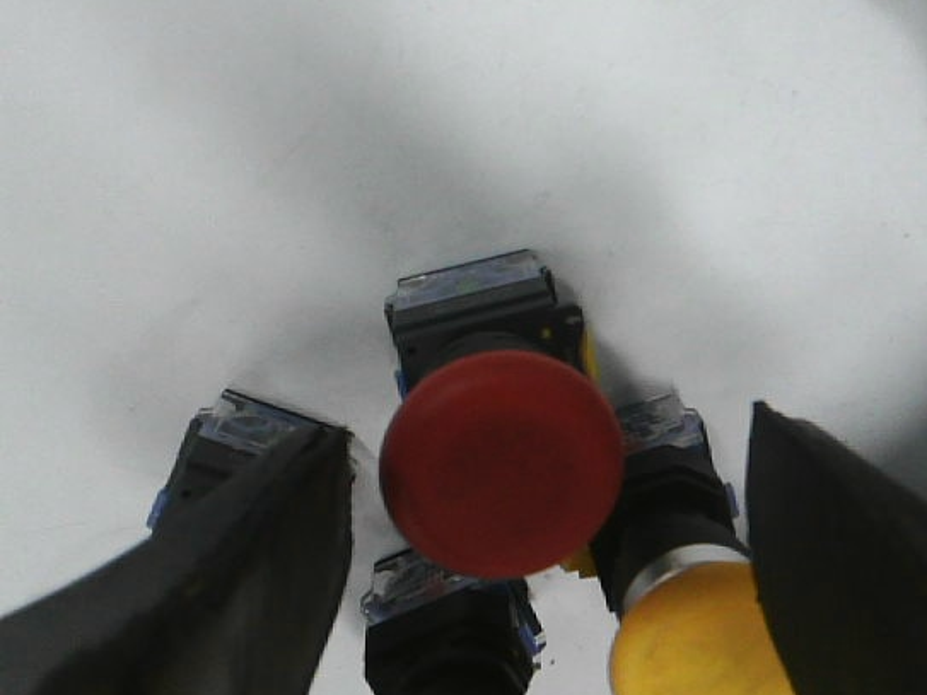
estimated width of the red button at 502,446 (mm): 37
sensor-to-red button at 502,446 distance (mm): 128
